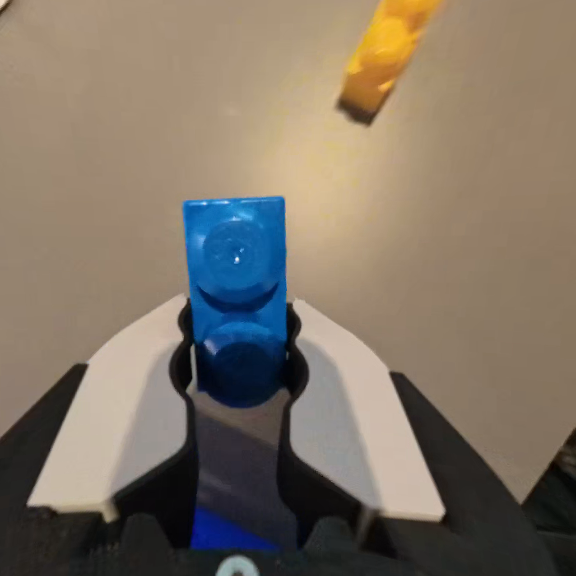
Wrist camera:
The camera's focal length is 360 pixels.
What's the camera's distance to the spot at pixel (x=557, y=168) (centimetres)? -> 31.4
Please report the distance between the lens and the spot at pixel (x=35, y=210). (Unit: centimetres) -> 30.5
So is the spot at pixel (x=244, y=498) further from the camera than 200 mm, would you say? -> yes
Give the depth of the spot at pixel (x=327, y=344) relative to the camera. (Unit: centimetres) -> 10.3
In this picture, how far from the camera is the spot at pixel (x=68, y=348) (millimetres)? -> 310
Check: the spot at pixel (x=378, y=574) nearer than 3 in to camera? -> yes
